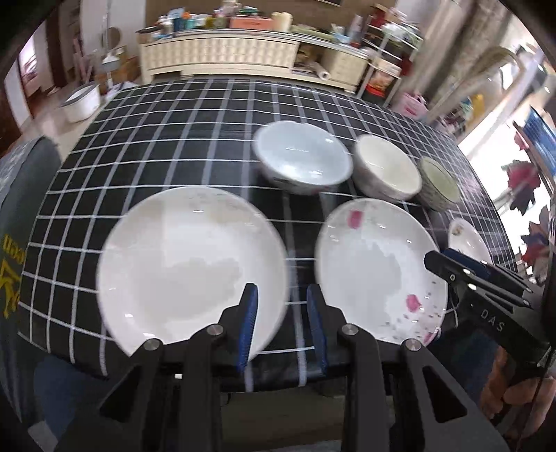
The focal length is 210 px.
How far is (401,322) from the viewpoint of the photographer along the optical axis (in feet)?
0.648

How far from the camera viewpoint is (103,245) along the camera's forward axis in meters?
0.177

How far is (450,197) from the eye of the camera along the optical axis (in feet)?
0.927

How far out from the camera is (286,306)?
19.5cm

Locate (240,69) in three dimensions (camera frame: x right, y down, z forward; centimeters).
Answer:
(-28.6, -114.5, 114.2)

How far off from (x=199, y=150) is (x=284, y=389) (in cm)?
30.3

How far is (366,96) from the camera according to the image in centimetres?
137.0

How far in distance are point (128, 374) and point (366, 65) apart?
189.3 centimetres

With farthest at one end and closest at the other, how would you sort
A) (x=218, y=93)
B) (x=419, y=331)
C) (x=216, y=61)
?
(x=216, y=61), (x=218, y=93), (x=419, y=331)

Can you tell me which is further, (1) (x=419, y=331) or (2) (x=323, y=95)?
(2) (x=323, y=95)

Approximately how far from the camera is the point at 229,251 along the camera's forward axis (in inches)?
7.38

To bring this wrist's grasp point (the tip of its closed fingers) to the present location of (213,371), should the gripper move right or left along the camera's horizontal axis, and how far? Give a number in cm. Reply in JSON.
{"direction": "left", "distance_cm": 2.2}

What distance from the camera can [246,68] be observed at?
1.147m

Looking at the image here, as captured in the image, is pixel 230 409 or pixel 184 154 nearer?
pixel 184 154

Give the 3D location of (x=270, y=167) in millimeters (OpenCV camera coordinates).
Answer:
(-11, -69, 218)

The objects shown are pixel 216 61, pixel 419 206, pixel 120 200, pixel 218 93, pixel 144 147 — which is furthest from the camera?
pixel 216 61

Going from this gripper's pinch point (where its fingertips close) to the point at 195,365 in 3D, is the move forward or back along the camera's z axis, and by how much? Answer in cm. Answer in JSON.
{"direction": "back", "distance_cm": 7.6}

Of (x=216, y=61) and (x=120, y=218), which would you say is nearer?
(x=120, y=218)

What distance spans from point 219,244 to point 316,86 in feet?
5.515

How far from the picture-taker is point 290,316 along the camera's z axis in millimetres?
190

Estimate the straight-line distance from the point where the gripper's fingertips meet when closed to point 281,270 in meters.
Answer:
0.038

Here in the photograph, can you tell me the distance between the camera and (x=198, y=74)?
3.691 feet

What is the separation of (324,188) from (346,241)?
0.063 m

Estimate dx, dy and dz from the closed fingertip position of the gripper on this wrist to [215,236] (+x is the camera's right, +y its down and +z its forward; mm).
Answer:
(-59, -32, 57)

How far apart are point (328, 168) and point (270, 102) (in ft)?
0.735

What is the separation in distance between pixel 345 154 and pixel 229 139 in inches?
6.63

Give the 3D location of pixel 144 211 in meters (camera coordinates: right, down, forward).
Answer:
(-0.128, -0.020, 0.169)
